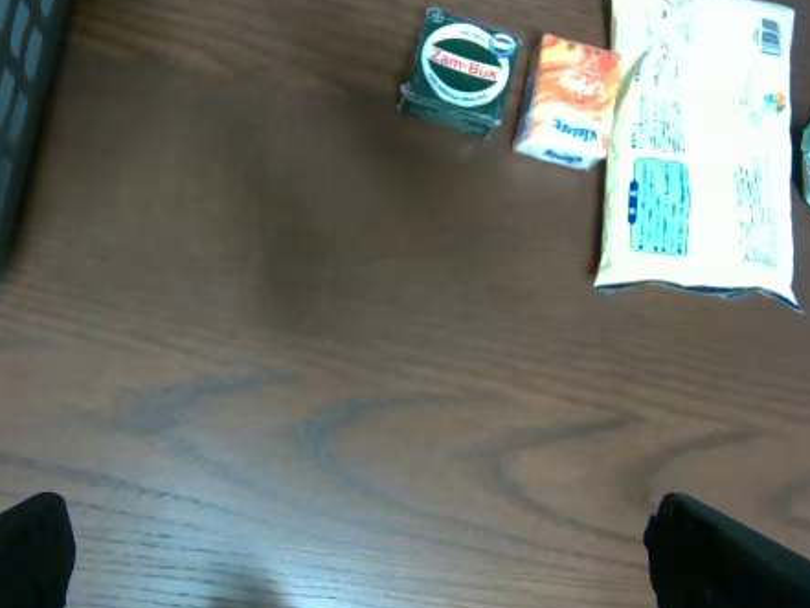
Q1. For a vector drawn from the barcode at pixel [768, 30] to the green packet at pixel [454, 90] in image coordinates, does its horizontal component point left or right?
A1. left

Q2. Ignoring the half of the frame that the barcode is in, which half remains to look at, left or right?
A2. left

